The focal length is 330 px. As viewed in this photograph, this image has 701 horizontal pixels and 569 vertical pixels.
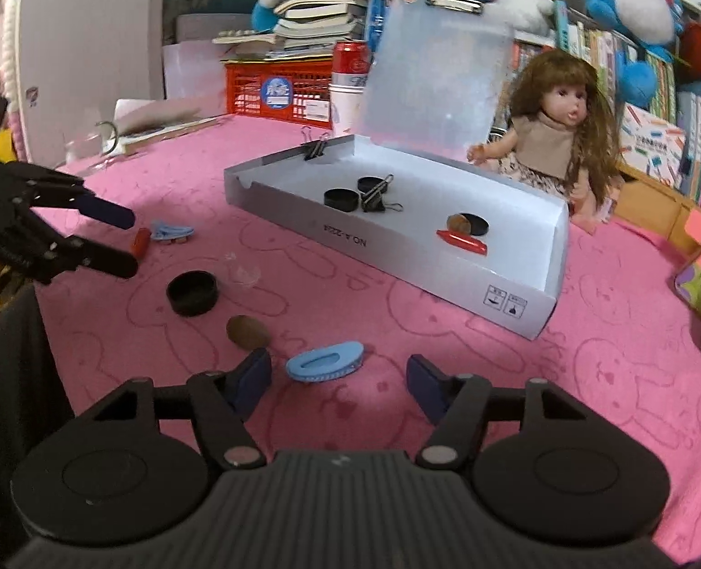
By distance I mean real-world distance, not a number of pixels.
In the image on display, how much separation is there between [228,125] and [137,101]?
0.206 meters

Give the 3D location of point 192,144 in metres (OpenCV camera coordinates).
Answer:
(-0.270, -0.240, 0.501)

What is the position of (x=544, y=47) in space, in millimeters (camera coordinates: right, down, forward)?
(306, -366, 366)

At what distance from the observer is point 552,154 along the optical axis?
37.7 cm

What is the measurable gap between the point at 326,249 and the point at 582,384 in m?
0.206

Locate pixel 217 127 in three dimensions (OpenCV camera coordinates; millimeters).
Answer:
(-272, -322, 606)

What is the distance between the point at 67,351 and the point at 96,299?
5.0 centimetres

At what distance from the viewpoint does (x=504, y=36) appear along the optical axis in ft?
1.275

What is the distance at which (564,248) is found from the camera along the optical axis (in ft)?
0.775

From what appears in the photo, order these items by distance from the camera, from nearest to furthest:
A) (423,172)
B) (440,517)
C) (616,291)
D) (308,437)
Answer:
1. (440,517)
2. (308,437)
3. (616,291)
4. (423,172)

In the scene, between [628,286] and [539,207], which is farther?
[539,207]

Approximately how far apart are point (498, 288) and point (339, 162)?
0.297 m

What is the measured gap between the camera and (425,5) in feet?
1.376

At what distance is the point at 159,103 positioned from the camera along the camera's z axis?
0.510 m

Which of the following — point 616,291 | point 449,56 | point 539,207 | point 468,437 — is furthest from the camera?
point 449,56

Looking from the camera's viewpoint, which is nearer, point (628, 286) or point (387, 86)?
point (628, 286)

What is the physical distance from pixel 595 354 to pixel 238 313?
24.1 centimetres

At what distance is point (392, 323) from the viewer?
7.95 inches

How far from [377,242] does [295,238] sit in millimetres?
73

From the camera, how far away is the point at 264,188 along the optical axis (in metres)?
0.269

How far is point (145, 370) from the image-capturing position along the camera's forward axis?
156 millimetres

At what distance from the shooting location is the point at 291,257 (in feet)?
0.809

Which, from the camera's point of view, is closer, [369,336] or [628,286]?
[369,336]
